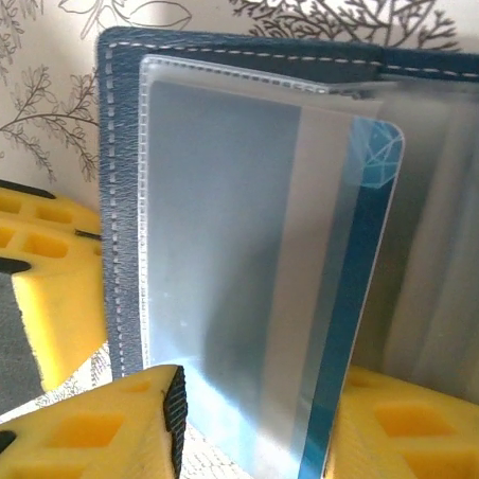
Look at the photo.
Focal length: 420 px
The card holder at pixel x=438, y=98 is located 6.9 cm from the end effector's fingertips.
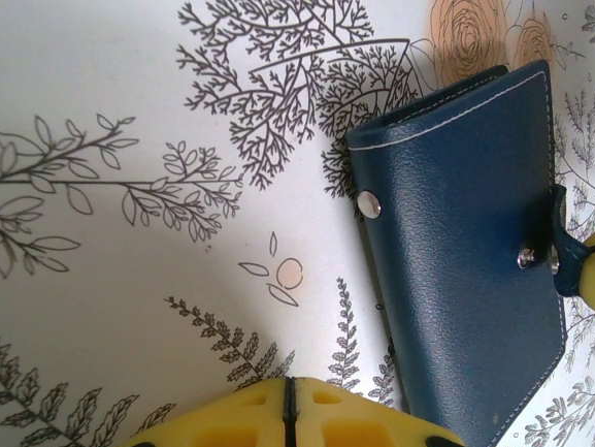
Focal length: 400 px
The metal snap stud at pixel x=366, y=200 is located 4.8 cm from the end effector's fingertips.
